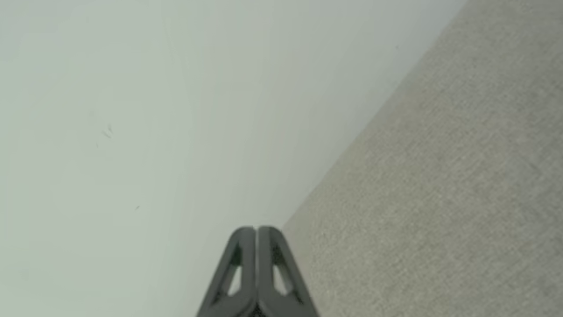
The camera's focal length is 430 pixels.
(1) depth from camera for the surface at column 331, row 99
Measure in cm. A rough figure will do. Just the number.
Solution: 63
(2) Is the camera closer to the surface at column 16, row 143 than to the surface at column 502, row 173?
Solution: Nope
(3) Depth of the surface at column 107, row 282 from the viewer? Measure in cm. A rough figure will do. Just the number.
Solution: 76
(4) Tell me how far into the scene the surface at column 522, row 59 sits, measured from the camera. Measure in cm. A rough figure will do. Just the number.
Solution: 27
